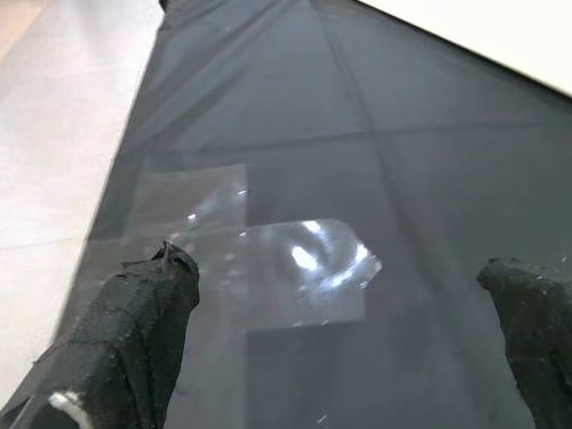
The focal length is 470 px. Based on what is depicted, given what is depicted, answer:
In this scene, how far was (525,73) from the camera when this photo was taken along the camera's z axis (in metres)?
0.31

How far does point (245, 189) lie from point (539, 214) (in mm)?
156

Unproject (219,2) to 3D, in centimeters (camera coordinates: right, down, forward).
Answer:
(-6.4, -20.4, 45.2)

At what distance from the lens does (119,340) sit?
0.07m

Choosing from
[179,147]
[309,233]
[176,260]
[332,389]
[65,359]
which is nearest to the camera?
[65,359]

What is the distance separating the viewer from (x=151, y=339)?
76 millimetres

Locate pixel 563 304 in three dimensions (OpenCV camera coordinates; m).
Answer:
(0.046, 0.015, 0.073)

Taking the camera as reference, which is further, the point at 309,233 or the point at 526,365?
the point at 309,233

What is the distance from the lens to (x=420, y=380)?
0.18 m

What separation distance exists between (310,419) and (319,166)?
14.5 cm

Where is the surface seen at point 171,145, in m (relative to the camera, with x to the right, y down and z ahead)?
(-0.073, -0.043, 0.300)

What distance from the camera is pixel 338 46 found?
372 millimetres

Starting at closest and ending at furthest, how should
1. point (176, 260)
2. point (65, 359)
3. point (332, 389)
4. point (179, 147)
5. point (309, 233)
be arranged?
1. point (65, 359)
2. point (176, 260)
3. point (332, 389)
4. point (309, 233)
5. point (179, 147)

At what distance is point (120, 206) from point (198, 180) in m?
0.04

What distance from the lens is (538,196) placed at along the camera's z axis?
238 mm

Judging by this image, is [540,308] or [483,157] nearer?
[540,308]

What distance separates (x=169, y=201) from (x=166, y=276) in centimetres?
18.1

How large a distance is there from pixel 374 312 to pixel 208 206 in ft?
0.36

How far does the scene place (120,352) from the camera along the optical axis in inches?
2.64

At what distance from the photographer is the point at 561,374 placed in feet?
0.24

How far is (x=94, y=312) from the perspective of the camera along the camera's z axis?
0.07 meters

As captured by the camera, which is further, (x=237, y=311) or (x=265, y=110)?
(x=265, y=110)

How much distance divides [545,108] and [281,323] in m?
0.22
